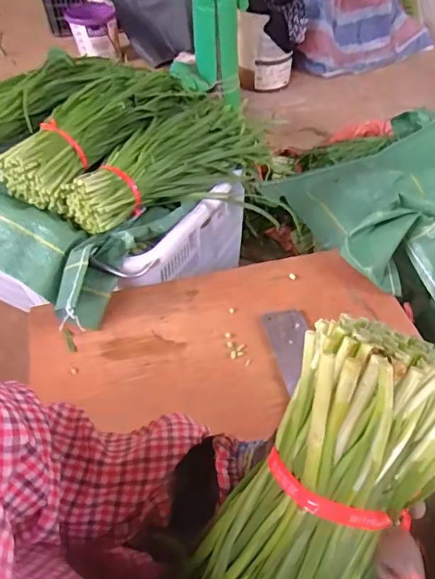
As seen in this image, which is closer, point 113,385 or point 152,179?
point 113,385

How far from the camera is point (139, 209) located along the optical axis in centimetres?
86.8

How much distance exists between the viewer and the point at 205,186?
35.91 inches

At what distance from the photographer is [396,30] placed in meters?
2.238

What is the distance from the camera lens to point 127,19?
202.6cm

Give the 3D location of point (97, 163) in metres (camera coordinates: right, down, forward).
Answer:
(-0.200, -0.203, 0.875)

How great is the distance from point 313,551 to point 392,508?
0.160 ft

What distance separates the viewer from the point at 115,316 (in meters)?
0.805

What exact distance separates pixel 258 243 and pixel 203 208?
479mm

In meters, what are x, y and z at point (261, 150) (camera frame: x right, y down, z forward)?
(0.094, -0.260, 0.978)

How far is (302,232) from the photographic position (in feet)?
4.049

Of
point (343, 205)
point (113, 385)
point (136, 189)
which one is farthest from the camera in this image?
point (343, 205)

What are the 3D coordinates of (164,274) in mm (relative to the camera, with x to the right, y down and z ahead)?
(-91, -15, 875)

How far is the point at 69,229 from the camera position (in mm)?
815

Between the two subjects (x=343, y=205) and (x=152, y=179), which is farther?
(x=343, y=205)

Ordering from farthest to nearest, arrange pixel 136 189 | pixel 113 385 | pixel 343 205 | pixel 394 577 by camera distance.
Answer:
1. pixel 343 205
2. pixel 136 189
3. pixel 113 385
4. pixel 394 577

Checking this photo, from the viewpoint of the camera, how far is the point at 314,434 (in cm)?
21.5

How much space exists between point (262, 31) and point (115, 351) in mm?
1419

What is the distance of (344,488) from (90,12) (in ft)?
6.906

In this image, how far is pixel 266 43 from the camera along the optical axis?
176.8cm

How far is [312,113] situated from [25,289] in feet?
4.180

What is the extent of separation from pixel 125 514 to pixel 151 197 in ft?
1.978
